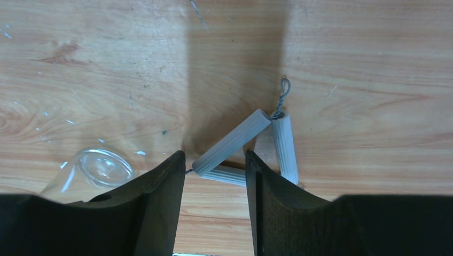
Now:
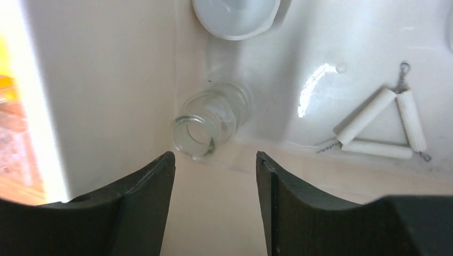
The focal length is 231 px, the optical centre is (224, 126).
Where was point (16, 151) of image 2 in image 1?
out of view
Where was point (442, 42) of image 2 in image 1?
out of view
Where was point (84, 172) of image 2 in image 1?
out of view
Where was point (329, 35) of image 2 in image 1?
out of view
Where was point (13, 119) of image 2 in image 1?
out of view
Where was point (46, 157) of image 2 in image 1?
out of view
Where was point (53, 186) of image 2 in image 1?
out of view
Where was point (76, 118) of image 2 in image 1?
out of view
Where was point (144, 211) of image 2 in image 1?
on the gripper
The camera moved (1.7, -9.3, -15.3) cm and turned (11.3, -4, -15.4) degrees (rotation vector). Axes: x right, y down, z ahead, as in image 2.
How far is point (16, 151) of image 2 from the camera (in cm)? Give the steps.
Same point in image 1: out of view, so can't triangulate
Depth ≈ 32.8 cm
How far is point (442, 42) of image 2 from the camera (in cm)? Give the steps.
Same point in image 1: out of view, so can't triangulate
Depth ≈ 16.7 cm
